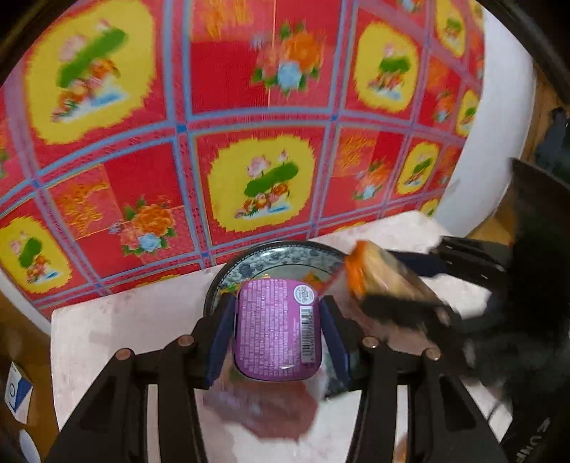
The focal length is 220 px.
Looking at this photo, what's the depth of the spot at pixel (406, 190) (millimetres)? Reply in plain English. The spot at pixel (406, 190) appears at a camera distance of 346 mm.
How far off is the spot at pixel (141, 84) from whoever took this picture (millimetres)? Reply in plain English. The camera is separated from the spot at pixel (141, 84) by 103 mm.
Is the spot at pixel (316, 239) set back farther from the camera than the spot at pixel (334, 171)? yes
